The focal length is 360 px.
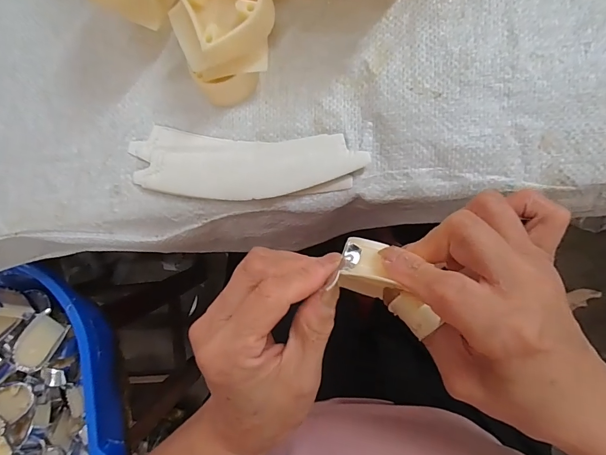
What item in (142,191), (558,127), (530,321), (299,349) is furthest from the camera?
(142,191)

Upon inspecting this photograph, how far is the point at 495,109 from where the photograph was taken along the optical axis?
23.9 cm

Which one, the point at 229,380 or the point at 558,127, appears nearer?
the point at 229,380

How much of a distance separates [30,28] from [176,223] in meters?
0.20

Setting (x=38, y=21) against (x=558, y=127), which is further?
(x=38, y=21)

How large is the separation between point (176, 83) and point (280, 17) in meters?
0.09

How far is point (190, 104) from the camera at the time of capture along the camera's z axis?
0.27m

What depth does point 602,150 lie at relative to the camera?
9.24 inches

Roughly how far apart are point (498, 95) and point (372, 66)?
8.3 centimetres

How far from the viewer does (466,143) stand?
241 millimetres

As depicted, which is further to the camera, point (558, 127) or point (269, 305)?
point (558, 127)

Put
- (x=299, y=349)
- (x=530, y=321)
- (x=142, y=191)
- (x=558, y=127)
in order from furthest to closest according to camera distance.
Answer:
(x=142, y=191) > (x=558, y=127) > (x=299, y=349) > (x=530, y=321)

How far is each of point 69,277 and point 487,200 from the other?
45.21 inches

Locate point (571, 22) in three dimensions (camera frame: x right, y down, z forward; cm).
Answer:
(17.0, -13.0, 23.7)

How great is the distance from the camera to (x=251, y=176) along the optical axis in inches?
9.96

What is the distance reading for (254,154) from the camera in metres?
0.25

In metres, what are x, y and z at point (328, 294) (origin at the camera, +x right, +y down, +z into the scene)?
(0.013, 0.034, 0.183)

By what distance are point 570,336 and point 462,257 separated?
5.2 cm

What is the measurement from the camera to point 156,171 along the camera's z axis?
26.6 cm

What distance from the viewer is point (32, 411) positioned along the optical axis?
1.460ft

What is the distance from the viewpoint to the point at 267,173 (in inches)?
9.96

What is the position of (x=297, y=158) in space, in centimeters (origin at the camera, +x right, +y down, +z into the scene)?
(-0.4, -4.8, 25.3)

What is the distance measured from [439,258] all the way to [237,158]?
0.15 metres
